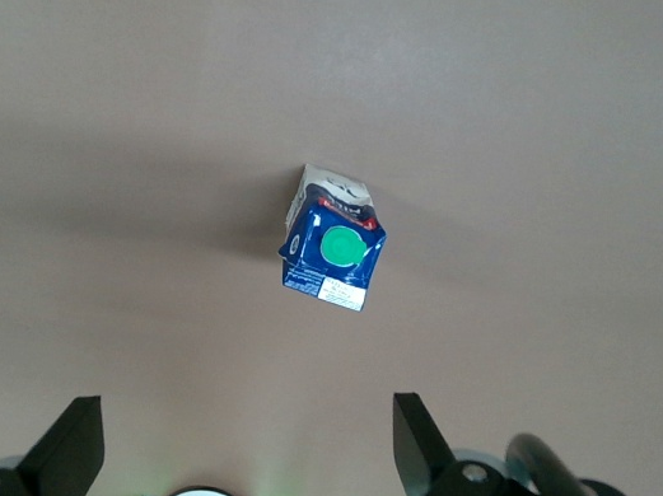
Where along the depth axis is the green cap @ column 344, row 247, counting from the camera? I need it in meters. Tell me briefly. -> The distance from the camera to the green cap @ column 344, row 247 is 0.397 m.
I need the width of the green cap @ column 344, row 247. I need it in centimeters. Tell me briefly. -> The real-world width of the green cap @ column 344, row 247 is close to 3.6 cm.
